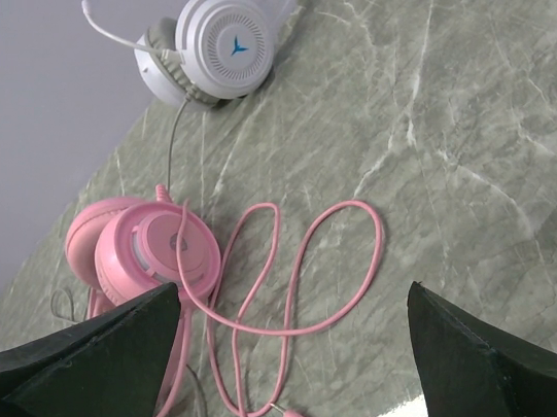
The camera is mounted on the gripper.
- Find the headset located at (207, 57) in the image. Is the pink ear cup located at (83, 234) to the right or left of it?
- Left.
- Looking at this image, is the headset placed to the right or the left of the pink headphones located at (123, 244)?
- Right.
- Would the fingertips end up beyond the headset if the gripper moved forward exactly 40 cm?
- Yes.
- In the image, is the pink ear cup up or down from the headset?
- Down.
